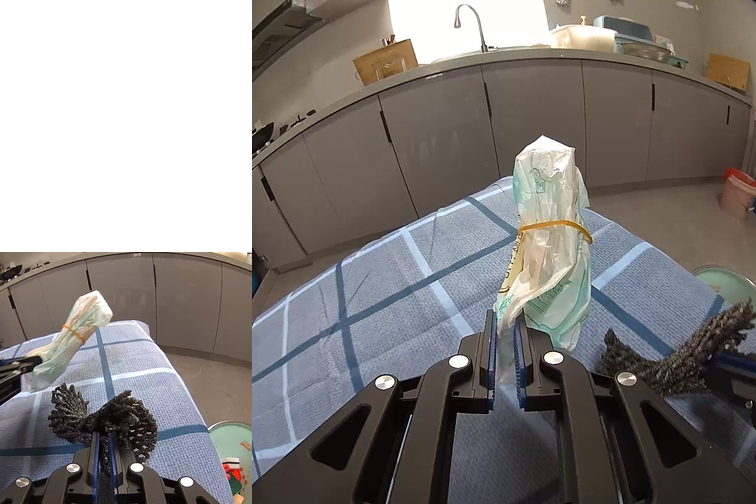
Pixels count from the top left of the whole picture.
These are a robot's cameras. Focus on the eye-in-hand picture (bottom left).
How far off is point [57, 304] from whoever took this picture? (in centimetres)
109.7
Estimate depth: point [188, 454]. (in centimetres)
13.5
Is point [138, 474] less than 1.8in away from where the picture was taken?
no
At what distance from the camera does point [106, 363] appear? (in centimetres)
26.2
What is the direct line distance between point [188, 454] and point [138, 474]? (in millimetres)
92
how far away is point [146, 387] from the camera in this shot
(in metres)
0.211
